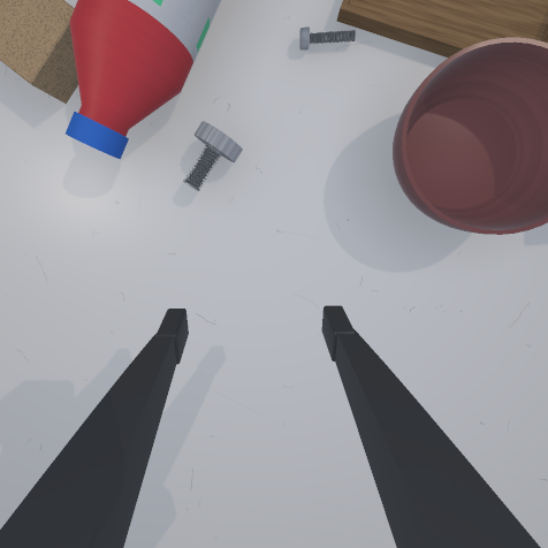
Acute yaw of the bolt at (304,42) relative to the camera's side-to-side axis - 0°
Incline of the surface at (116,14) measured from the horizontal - 11°
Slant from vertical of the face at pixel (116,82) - 50°
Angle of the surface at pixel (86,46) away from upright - 59°
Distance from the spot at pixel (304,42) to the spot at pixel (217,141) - 8.0 cm
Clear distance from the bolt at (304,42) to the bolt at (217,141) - 6.9 cm
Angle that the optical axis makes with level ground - 81°
